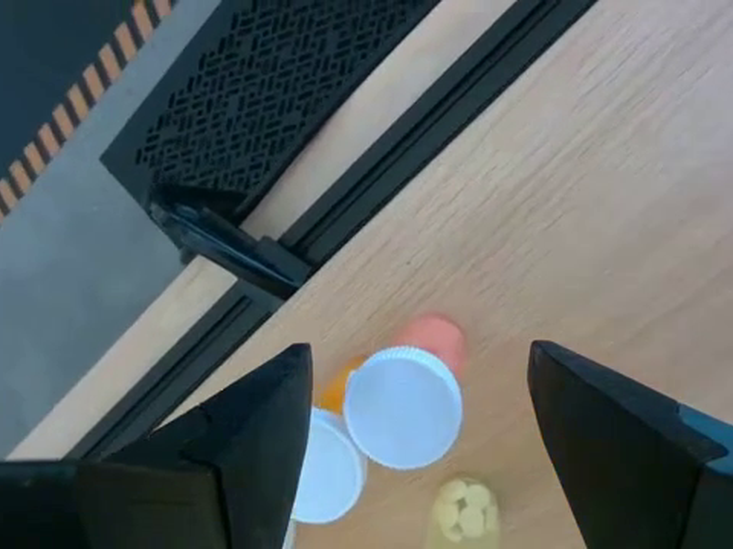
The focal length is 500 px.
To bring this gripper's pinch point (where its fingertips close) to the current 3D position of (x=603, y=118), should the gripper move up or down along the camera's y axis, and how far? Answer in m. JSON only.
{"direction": "up", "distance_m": 0.068}

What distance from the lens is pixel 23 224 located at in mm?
1350

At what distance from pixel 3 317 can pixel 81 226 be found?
1.290 ft

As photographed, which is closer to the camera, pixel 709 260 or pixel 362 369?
pixel 362 369

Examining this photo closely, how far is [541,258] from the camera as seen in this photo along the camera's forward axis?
15.7cm

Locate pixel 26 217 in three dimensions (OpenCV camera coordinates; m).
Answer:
(-0.920, -0.155, 1.344)

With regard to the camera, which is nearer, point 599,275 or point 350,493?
point 350,493

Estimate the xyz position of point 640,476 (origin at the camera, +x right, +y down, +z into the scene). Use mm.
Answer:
(38, 28, 67)

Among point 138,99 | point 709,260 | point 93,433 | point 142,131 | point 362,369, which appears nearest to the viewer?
point 362,369

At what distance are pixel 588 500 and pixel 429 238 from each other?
3.91 inches

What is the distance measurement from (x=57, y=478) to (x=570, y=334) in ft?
0.493

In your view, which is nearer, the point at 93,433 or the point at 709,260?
the point at 709,260

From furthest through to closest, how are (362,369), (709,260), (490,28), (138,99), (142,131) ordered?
(138,99), (142,131), (490,28), (709,260), (362,369)

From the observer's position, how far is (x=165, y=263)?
4.112 ft

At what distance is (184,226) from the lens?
19.0cm

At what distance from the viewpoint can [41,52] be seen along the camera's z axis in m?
1.264

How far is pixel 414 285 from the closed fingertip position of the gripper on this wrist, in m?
0.061

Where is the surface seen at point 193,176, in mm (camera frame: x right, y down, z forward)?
(-189, -107, 541)

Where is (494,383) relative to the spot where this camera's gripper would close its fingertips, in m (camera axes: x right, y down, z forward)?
(0.031, 0.017, 0.056)

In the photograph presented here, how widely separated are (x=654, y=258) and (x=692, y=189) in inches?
0.89

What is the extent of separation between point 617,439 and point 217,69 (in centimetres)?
54.6

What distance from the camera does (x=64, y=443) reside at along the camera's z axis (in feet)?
0.858

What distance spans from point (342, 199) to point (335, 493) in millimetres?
118

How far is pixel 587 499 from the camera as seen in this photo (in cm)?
8.1

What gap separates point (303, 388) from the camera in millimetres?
93

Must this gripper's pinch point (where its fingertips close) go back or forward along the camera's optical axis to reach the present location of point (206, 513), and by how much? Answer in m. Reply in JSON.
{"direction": "back", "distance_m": 0.053}

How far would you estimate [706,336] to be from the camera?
14.7cm
